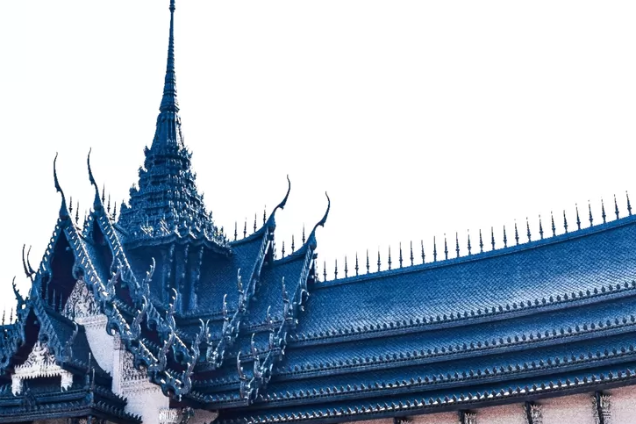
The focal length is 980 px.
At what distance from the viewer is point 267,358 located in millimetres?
22849

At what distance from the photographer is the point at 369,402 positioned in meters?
21.0

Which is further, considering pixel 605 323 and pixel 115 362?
pixel 115 362

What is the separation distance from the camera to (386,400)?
20850 millimetres

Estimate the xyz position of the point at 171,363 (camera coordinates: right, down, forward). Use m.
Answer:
(-3.49, 3.62, 22.97)

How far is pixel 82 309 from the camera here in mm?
24971

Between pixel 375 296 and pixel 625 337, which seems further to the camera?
pixel 375 296

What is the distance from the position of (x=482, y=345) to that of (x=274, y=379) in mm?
5028

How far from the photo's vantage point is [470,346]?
2131 cm

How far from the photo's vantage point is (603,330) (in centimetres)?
1990

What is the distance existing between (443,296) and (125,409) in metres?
8.14

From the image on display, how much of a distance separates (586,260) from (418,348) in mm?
4287

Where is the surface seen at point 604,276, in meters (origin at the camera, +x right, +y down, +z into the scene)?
(6.23, 1.41, 21.63)

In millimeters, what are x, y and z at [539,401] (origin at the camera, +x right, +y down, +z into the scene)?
(4451, 3817, 19721)

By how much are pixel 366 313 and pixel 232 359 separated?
137 inches

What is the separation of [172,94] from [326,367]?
12525 millimetres

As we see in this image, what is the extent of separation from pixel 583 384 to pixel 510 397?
4.72 ft

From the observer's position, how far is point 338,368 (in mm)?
22418

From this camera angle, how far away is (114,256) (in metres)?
24.5

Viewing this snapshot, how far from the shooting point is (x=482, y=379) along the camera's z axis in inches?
790

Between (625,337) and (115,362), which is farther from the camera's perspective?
(115,362)
